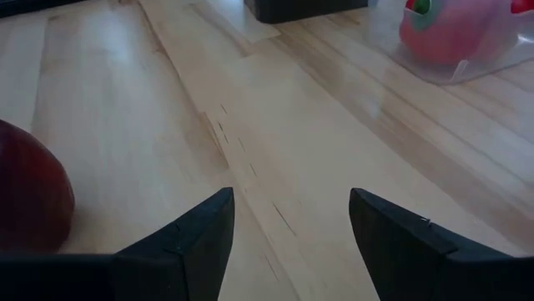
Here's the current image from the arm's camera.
How far ahead of the fingertips is the maroon apple @ (36, 189), measured along the gripper's pointing direction? In m, please.
About 0.025 meters
If the gripper were to line up with the maroon apple @ (36, 189), would it shift left or right?
Left
